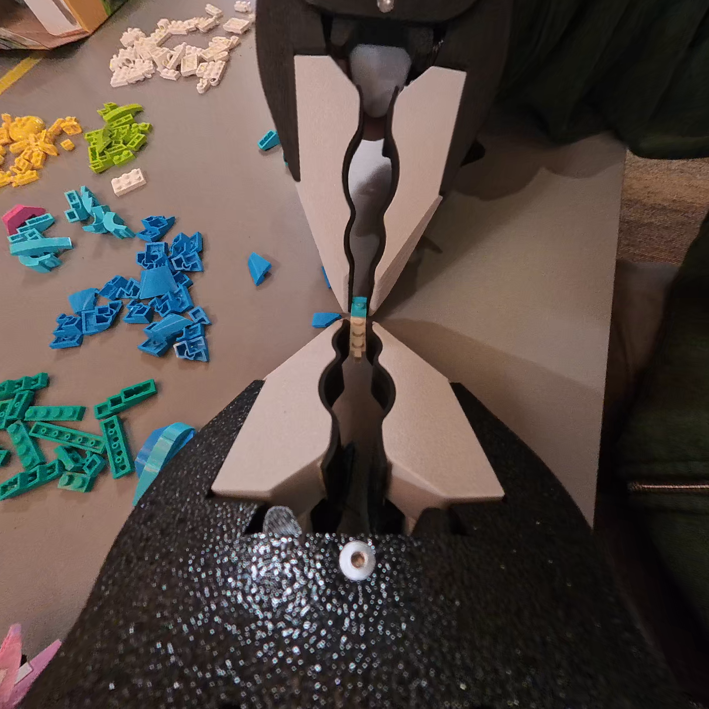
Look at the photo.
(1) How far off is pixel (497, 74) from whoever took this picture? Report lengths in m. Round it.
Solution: 0.11 metres.
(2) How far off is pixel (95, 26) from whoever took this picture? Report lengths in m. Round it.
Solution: 0.34 metres.
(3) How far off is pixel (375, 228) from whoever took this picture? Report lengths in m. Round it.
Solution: 0.19 metres.
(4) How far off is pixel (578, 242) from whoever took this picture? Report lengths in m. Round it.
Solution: 0.17 metres.
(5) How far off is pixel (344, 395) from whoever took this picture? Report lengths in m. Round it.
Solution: 0.15 metres.
